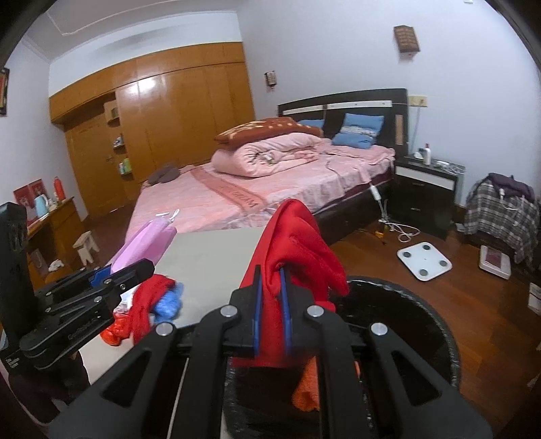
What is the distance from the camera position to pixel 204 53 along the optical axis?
248.7 centimetres

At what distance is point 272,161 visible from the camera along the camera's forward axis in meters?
1.302

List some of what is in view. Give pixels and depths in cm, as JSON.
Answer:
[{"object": "pink pouch", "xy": [145, 244], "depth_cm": 15.8}, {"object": "red cloth", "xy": [298, 250], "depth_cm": 12.8}, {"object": "table", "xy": [210, 256], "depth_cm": 51.3}]

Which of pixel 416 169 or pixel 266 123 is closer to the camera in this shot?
pixel 416 169

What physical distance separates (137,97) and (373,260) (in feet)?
11.910

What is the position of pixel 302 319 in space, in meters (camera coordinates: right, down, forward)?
(0.013, 0.041, 0.080)

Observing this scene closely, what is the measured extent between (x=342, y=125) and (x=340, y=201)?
3.548ft

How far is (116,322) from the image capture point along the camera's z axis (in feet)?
0.898

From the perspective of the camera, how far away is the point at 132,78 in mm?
2087

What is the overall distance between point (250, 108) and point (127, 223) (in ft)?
9.066

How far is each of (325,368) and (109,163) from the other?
161.42 inches

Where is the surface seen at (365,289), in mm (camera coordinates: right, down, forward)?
(163, 117, 318)

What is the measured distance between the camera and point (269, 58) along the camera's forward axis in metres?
2.387

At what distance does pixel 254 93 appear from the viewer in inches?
122.63

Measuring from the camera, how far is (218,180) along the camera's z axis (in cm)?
138.8

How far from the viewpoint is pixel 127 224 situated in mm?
2323

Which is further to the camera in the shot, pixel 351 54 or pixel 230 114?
pixel 230 114
